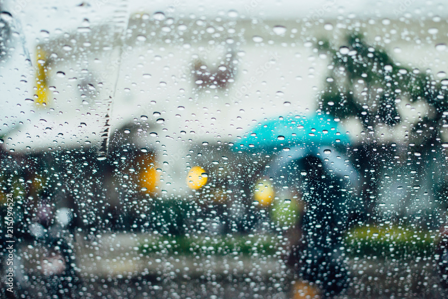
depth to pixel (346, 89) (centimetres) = 238.6
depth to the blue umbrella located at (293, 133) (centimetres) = 260.9
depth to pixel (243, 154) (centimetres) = 269.3
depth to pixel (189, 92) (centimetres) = 243.4
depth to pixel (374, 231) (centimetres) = 281.0
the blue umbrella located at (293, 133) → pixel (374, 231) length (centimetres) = 124.0
